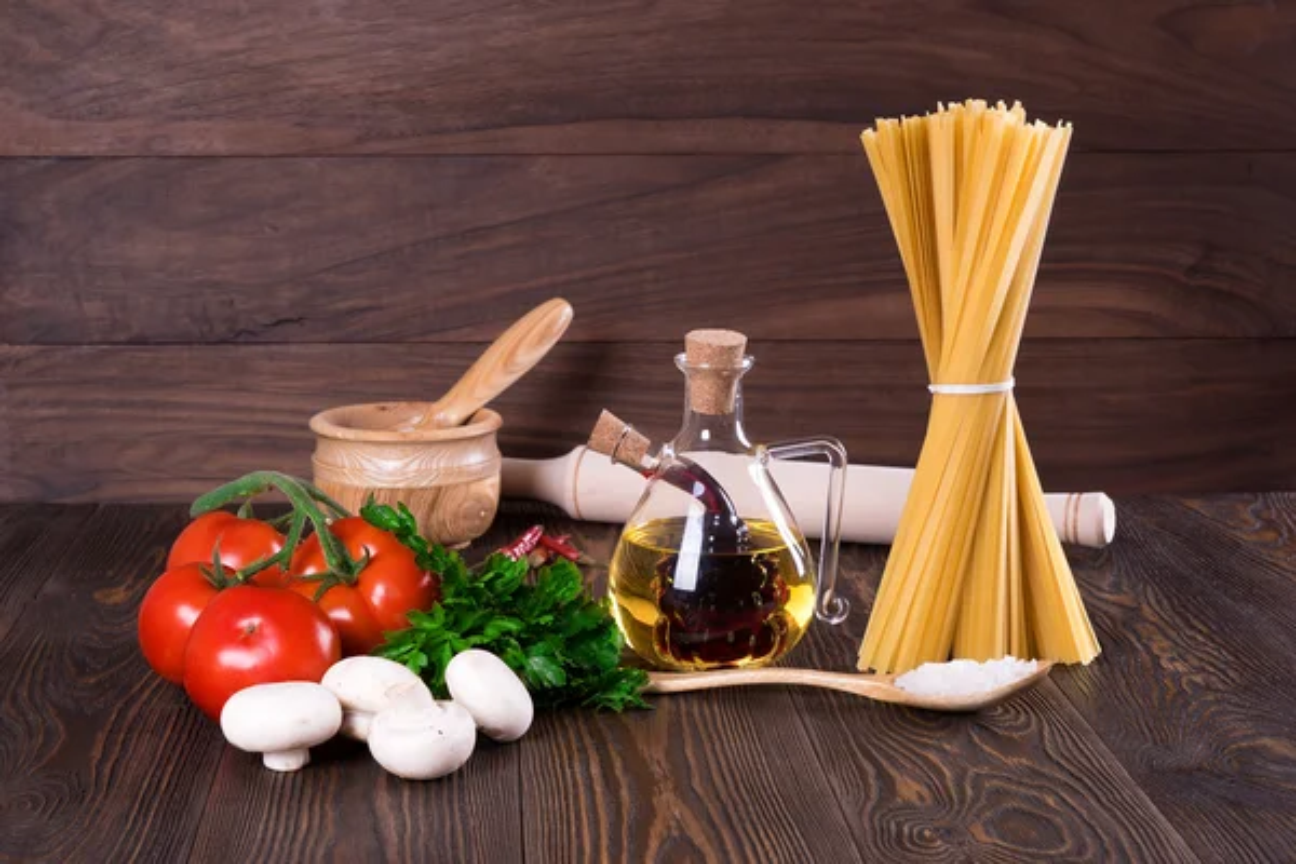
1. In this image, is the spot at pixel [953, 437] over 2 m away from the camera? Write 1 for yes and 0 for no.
0
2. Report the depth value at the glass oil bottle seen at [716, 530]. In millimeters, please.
1116 mm
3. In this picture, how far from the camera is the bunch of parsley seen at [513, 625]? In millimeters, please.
1091 mm
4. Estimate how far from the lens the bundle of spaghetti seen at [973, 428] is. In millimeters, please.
1137 mm
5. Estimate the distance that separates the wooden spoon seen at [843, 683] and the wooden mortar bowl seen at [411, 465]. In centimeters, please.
32.5 cm
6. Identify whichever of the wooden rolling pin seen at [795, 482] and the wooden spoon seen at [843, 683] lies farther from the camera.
The wooden rolling pin
